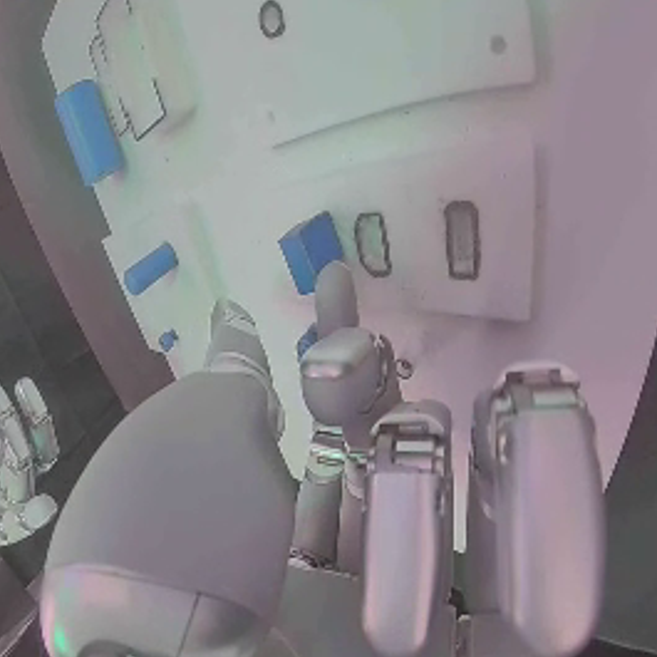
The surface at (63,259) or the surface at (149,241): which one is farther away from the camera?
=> the surface at (63,259)
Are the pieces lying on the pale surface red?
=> No, they're blue.
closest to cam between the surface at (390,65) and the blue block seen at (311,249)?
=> the surface at (390,65)
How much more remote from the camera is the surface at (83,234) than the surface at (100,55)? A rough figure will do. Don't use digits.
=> eighteen centimetres
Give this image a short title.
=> Robot Hand Over Blue Pieces
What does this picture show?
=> Your grey robotic hand reaches over a pale table with several blue pieces and white panels with dark-outlined shapes, while another robotic hand is partly visible at the left.
